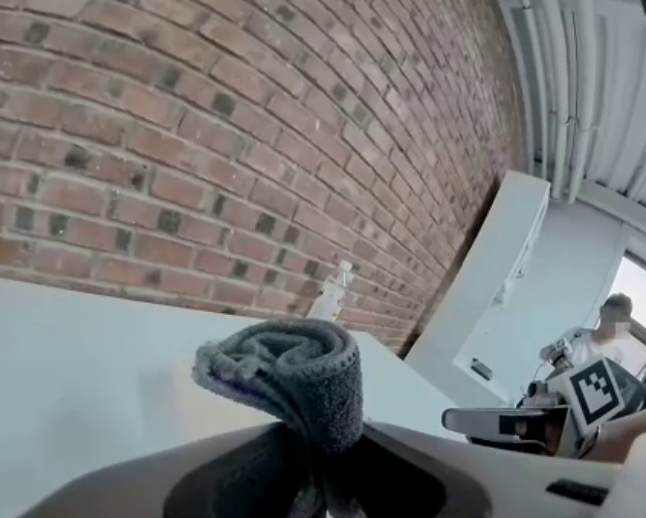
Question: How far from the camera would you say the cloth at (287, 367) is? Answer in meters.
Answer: approximately 0.070 m

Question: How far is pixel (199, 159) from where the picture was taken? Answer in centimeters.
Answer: approximately 39.9 cm

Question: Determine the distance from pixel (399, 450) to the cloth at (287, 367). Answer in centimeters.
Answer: approximately 4.7 cm

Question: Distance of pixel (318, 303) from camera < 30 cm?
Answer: no

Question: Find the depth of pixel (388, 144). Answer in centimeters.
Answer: approximately 66.4 cm

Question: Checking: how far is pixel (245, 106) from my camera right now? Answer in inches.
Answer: approximately 16.2 in

